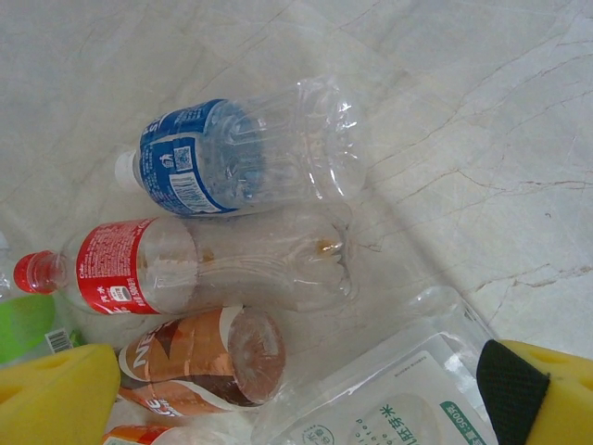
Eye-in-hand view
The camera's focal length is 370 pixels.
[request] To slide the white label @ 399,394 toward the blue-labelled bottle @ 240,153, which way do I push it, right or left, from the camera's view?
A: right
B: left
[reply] B
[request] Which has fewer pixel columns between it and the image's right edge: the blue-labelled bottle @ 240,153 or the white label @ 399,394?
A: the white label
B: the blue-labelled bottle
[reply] A
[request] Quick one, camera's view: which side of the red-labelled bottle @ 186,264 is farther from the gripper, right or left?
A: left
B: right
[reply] A
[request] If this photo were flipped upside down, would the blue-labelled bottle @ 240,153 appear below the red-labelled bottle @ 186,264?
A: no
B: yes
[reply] B
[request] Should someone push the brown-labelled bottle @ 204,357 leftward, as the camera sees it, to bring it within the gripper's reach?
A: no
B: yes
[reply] A
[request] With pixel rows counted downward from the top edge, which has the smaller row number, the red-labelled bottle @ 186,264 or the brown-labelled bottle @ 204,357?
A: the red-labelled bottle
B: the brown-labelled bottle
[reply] A
